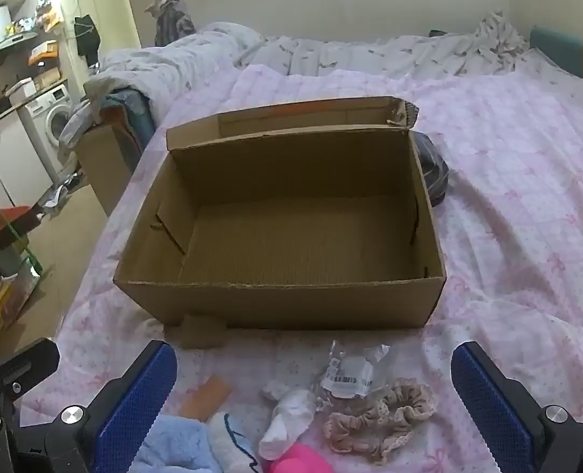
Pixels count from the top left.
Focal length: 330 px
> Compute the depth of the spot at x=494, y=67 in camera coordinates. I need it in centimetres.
100.7
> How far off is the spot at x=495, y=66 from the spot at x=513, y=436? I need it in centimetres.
142.4
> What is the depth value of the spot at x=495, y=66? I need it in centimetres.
101.2
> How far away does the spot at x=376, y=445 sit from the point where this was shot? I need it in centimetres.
19.6
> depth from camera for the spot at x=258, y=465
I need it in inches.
7.3
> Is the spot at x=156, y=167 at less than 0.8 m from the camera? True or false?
true
